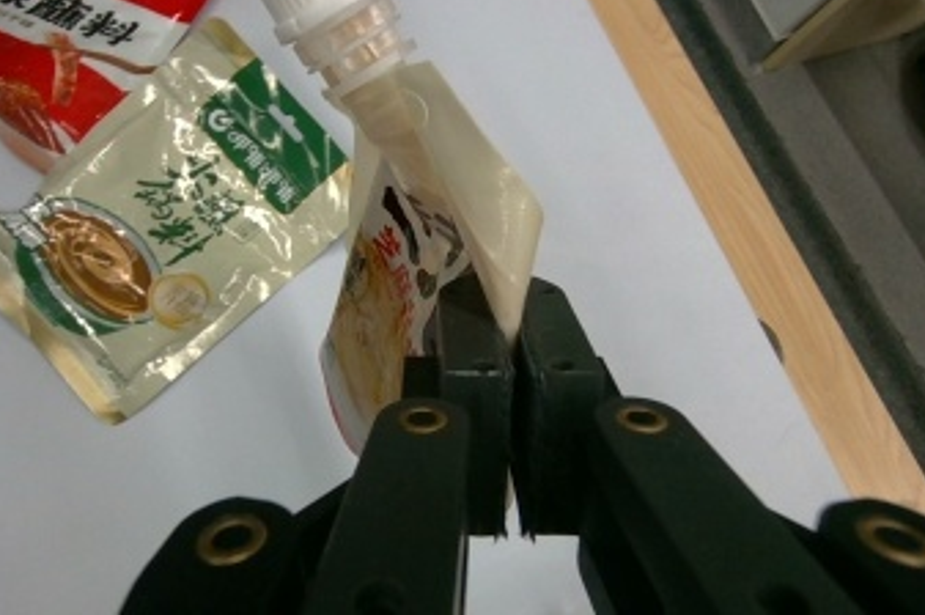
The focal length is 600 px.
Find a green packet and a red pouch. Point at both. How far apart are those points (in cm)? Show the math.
Green packet: at (188, 210), depth ~ 30.9 cm
Red pouch: at (15, 42), depth ~ 30.6 cm
Offset in the image plane ~ 12.4 cm
Depth offset = 30.9 - 30.6 = 0.3 cm
Distance = sqrt(offset in the image plane**2 + depth offset**2) = sqrt(12.4**2 + 0.3**2) = 12.4 cm
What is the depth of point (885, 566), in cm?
5.0
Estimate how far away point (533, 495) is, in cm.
7.8
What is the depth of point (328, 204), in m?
0.326
